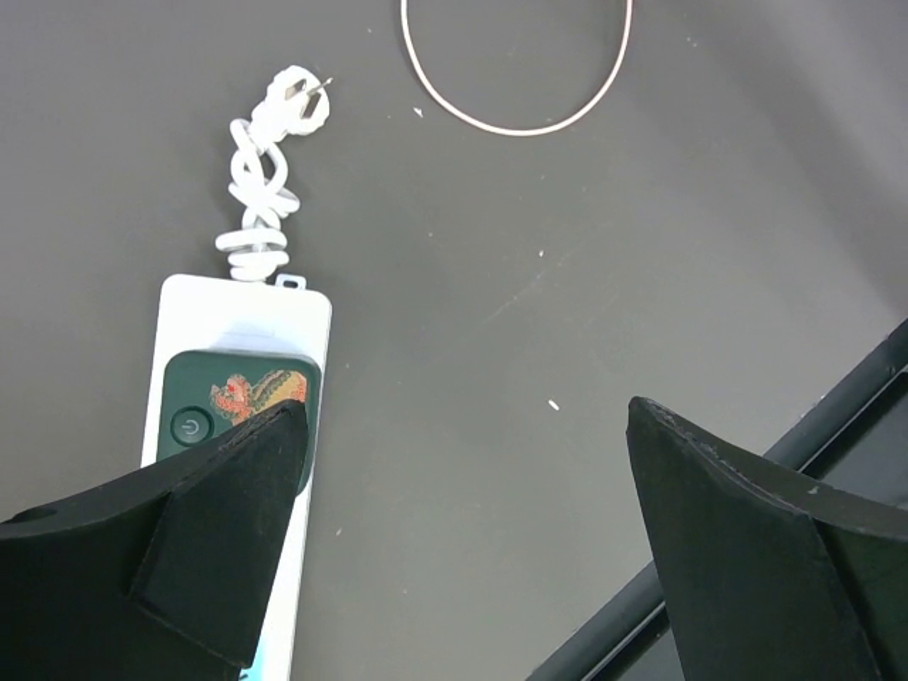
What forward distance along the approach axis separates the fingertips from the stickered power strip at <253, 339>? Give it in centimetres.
9.0 centimetres

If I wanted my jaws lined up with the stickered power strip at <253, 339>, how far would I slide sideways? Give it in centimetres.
Left 10.2 centimetres

